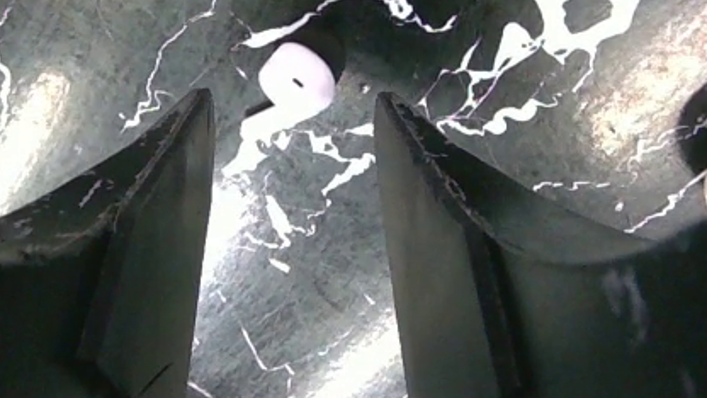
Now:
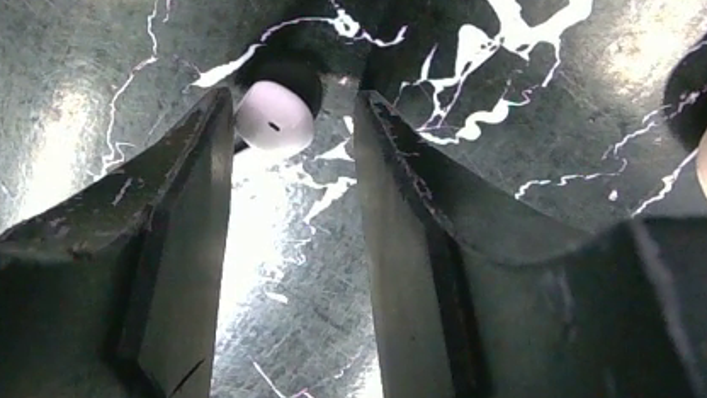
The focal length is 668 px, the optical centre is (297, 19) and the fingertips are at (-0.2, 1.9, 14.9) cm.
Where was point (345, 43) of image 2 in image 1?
[396, 24]
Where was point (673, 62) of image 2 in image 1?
[696, 85]
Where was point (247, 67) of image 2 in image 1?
[297, 33]
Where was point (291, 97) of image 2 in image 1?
[321, 65]
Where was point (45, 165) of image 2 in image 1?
[80, 103]
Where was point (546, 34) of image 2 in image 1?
[584, 42]
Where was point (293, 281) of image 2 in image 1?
[298, 251]
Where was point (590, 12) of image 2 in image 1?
[628, 27]
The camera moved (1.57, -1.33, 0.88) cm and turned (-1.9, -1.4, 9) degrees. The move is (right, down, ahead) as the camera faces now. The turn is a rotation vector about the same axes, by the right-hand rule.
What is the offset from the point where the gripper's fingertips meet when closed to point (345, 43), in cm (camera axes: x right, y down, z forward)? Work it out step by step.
In image 1: (396, 24)
Lens distortion: small
With the camera's turn undone = (396, 24) rotated by (1.9, 1.4, -9) degrees = (411, -15)
Parallax in x = 411 − 345 = 66 px
Pixels from centre = 411 − 297 = 114 px
Depth = (focal length × move right − pixels from centre × move ahead) / parallax = (668 × 1.57 − 114 × 0.88) / 66 = (1048.76 − 100.32) / 66 = 948.44 / 66 = 14.4 cm
Right of the camera = (x − centre x) × depth / focal length = (345 − 297) × 14.4 / 668 = 1.0 cm
Down from the camera = (y − centre y) × depth / focal length = (43 − 19) × 14.4 / 668 = 0.5 cm
Offset = (right, down, depth) − fingertips = (1.0, 0.5, 14.4) − (-0.2, 1.9, 14.9) = (1.2, -1.4, -0.5) cm
Between the fingers? maybe
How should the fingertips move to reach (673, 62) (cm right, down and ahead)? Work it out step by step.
In image 1: (696, 85)
Lens distortion: small
With the camera's turn undone = (696, 85) rotated by (1.9, 1.4, -9) degrees = (722, -2)
Parallax in y = -2 − 62 = -64 px
Pixels from centre = -2 − 19 = -21 px
Depth = (focal length × move down − pixels from centre × move ahead) / parallax = (668 × (-1.33) − (-21) × 0.88) / (-64) = (-888.44 − (-18.48)) / (-64) = -869.96 / (-64) = 13.6 cm
Right of the camera = (x − centre x) × depth / focal length = (673 − 297) × 13.6 / 668 = 7.7 cm
Down from the camera = (y − centre y) × depth / focal length = (62 − 19) × 13.6 / 668 = 0.9 cm
Offset = (right, down, depth) − fingertips = (7.7, 0.9, 13.6) − (-0.2, 1.9, 14.9) = (7.9, -1.0, -1.3) cm
Between the fingers? no
